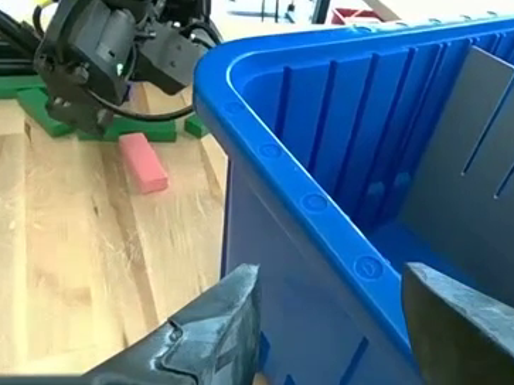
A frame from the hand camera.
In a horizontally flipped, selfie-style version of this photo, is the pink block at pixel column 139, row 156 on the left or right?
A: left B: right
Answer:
B
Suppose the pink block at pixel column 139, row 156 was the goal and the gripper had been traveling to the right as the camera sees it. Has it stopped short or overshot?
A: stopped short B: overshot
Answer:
B
